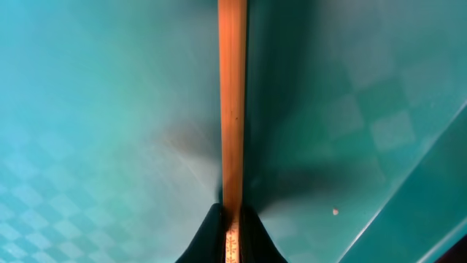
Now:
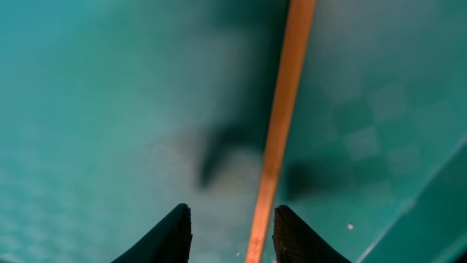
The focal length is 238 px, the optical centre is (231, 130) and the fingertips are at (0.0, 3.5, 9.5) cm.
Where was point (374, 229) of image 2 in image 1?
[363, 211]
